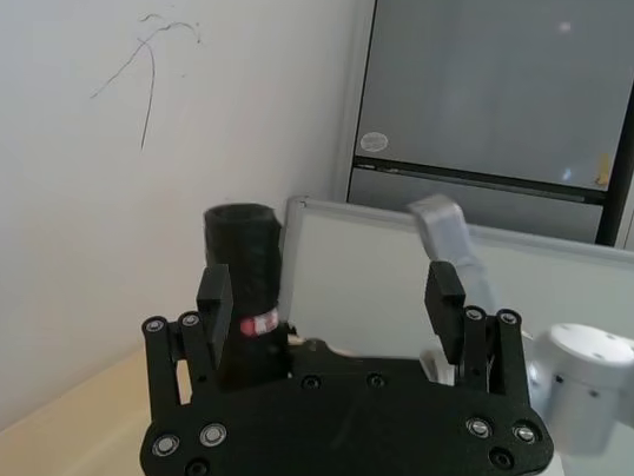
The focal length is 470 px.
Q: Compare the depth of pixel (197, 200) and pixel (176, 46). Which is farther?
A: pixel (197, 200)
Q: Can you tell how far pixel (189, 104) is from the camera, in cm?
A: 57.2
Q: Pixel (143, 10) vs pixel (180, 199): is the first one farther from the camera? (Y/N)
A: N
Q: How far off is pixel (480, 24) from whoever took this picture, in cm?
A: 110.7
